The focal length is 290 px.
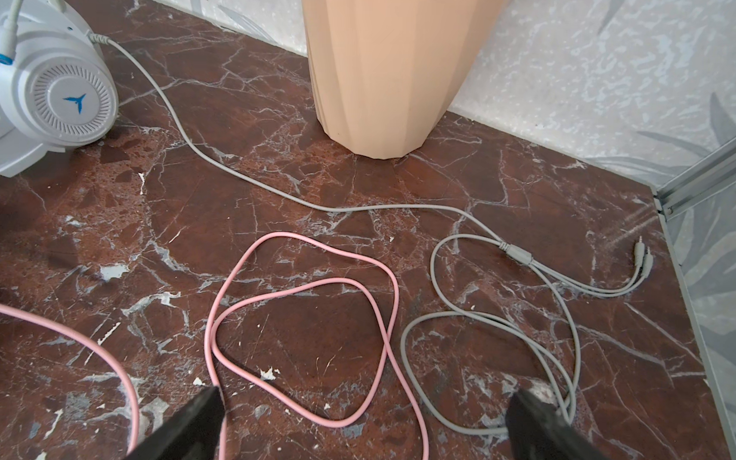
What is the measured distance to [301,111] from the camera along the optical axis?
0.38 m

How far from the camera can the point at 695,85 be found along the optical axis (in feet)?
1.23

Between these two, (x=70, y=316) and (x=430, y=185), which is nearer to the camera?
(x=70, y=316)

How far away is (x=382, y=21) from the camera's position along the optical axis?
0.22 metres

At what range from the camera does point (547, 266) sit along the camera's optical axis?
331 mm

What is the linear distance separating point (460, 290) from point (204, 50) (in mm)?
456

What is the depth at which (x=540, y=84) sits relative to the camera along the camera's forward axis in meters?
0.42

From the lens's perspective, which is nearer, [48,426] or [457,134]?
[48,426]

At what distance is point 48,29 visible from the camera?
239 mm

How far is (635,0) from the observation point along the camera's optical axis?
13.25 inches

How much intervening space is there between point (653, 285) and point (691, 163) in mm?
224

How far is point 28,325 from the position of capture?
0.21 m

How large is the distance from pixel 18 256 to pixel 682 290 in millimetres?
681

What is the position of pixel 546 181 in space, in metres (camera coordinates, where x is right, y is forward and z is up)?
(0.243, 0.403, 0.061)

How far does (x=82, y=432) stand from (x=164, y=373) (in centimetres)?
5.3

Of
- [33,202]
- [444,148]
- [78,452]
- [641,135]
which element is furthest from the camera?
[641,135]

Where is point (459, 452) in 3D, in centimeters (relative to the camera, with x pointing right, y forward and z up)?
(7.1, 22.3, -16.1)

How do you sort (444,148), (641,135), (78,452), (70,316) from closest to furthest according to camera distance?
(78,452) < (70,316) < (444,148) < (641,135)

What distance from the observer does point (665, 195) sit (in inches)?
18.23

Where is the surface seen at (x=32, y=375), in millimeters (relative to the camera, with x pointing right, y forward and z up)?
(-238, 198, -97)

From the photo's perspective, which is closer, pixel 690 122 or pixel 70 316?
pixel 70 316

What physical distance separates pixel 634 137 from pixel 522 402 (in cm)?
51.9

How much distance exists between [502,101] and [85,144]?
0.53 meters
